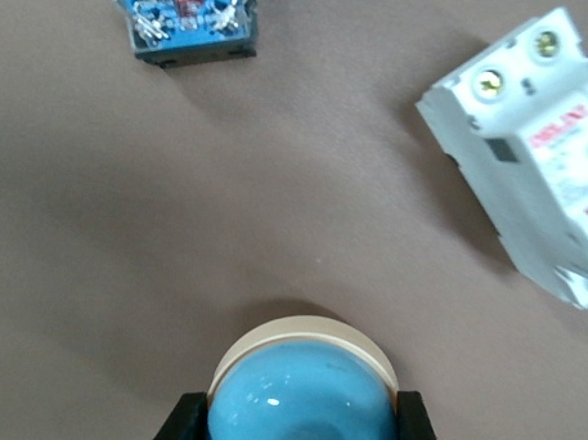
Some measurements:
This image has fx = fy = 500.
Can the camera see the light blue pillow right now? no
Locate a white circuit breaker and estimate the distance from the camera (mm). column 583, row 206, 107 millimetres
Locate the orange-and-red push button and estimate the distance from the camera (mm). orange-and-red push button not visible
